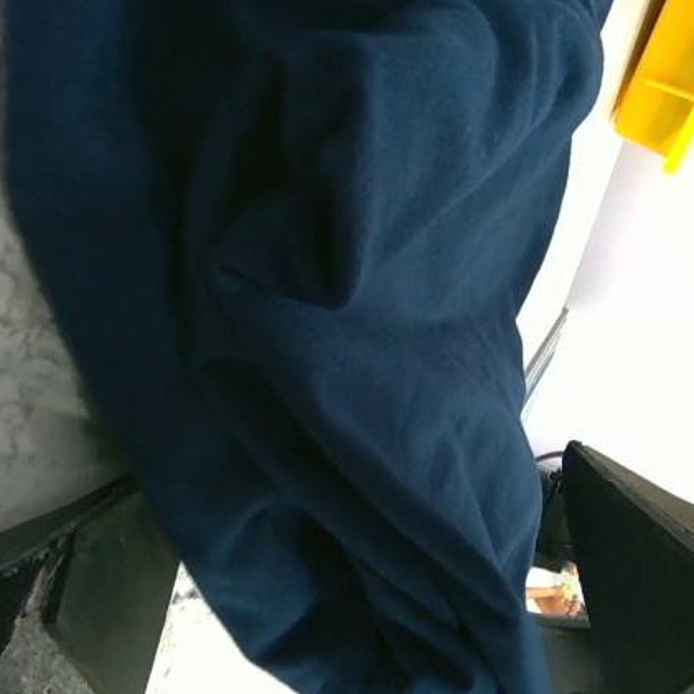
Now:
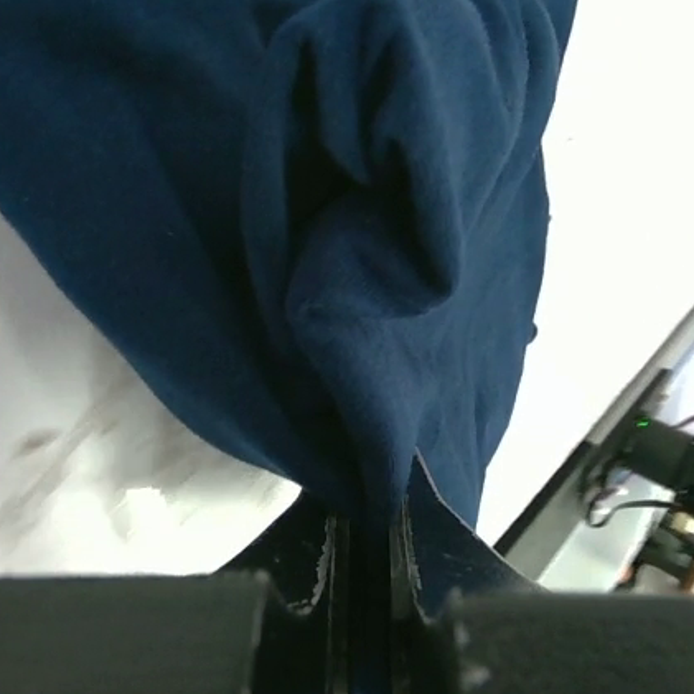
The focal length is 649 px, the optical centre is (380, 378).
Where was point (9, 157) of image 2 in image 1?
moved
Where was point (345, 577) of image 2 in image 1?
on the gripper
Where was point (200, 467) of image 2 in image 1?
out of view
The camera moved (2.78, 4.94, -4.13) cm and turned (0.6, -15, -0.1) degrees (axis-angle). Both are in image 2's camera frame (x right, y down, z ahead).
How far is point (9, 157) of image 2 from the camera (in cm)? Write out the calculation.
Match in image 1: it moved, so can't triangulate
Depth by eye ≈ 11.6 cm
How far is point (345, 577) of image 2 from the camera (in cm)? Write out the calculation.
Match in image 1: it moves with the camera, so can't triangulate
Depth by eye ≈ 7.7 cm
